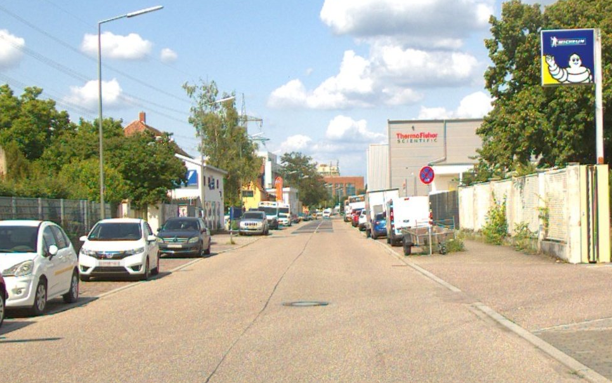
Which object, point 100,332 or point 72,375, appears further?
point 100,332

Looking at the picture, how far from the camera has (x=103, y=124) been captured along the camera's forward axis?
5787cm

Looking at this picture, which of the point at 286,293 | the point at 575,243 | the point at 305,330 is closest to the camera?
the point at 305,330

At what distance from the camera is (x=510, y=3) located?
5499 cm

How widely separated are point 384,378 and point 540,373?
156cm

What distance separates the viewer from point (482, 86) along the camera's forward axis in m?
57.4

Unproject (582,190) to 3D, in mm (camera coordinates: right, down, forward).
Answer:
(7305, -21, 26759)

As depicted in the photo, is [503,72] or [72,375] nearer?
[72,375]

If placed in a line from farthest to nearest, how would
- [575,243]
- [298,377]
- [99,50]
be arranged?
[99,50] → [575,243] → [298,377]

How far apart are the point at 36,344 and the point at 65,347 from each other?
0.81 metres

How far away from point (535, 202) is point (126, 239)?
1327cm

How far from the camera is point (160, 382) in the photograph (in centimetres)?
962

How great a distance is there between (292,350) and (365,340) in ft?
4.14

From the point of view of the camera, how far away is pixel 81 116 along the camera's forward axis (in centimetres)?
5924

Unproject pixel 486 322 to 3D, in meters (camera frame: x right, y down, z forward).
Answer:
(2.53, 1.76, 14.26)

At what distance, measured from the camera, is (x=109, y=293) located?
21.6 m

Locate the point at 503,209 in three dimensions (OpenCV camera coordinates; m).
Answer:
(7.30, 0.65, 37.48)

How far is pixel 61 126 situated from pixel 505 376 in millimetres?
49505

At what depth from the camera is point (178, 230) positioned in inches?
1475

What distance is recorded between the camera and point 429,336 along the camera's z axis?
498 inches

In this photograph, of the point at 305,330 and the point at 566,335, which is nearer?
the point at 566,335

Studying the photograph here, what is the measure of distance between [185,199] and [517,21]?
88.4 feet

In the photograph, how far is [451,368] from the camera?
10.3 meters
